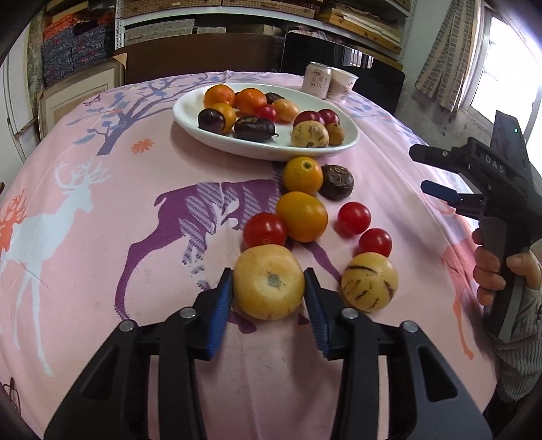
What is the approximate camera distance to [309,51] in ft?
6.588

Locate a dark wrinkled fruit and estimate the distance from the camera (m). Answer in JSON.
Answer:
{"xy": [337, 181], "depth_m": 0.186}

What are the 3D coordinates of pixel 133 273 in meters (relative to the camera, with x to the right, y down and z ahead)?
(-0.092, 0.035, 0.119)

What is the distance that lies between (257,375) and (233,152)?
0.593ft

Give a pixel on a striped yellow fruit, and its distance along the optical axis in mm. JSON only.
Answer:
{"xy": [369, 280], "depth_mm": 111}

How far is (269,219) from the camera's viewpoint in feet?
0.438

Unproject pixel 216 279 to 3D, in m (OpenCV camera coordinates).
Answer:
(-0.033, 0.037, 0.129)

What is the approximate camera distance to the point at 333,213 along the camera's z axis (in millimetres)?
184

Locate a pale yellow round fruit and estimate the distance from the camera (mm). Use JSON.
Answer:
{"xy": [268, 281], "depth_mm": 103}

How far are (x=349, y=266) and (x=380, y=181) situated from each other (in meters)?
0.159

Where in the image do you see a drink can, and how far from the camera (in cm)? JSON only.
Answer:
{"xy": [317, 79], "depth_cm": 38.6}

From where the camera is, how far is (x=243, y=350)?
0.335 feet

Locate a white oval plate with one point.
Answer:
[189, 115]

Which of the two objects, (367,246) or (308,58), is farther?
(308,58)

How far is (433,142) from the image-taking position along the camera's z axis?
1.062 meters

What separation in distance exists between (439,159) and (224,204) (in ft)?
0.637

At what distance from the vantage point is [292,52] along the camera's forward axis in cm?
214.3

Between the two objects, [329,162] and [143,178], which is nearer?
[143,178]

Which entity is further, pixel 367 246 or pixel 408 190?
pixel 408 190

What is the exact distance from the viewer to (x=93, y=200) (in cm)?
14.9

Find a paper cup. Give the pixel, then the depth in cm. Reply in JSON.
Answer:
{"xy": [342, 83], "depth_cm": 39.3}

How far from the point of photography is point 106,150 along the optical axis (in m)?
0.200
